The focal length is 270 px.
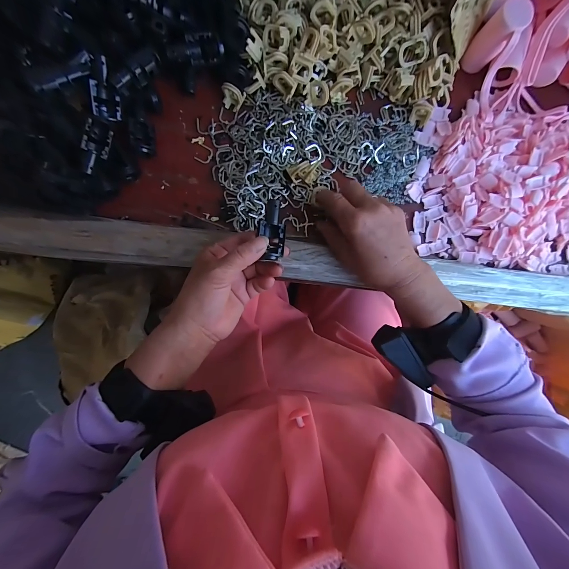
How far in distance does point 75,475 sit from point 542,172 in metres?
0.519

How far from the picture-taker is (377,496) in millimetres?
132

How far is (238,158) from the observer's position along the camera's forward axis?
0.303 m

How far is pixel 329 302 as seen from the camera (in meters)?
0.454

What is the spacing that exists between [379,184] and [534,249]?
0.200 meters

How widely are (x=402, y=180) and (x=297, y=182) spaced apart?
12.0 centimetres

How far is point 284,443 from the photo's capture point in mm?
169

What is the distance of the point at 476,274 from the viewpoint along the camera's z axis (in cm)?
31.2

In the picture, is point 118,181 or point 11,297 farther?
point 11,297

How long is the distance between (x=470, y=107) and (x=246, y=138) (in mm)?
261

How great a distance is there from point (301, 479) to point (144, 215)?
286 mm

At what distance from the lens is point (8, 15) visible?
0.245 meters

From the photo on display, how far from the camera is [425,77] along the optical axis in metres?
0.292

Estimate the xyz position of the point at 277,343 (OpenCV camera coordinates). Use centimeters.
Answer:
(-1.0, 7.9, 36.8)

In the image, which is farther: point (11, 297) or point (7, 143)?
point (11, 297)

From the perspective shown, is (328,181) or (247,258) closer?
(247,258)

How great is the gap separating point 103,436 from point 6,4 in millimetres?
375

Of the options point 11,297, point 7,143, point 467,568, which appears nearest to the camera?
point 467,568

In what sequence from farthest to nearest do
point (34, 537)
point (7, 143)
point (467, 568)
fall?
point (7, 143) → point (34, 537) → point (467, 568)

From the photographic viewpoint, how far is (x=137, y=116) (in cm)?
28.1

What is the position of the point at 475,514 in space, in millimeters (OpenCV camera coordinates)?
(95, 114, 136)

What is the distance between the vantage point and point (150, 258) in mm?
287

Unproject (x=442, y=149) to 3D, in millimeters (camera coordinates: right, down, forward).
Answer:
(179, -153, 311)
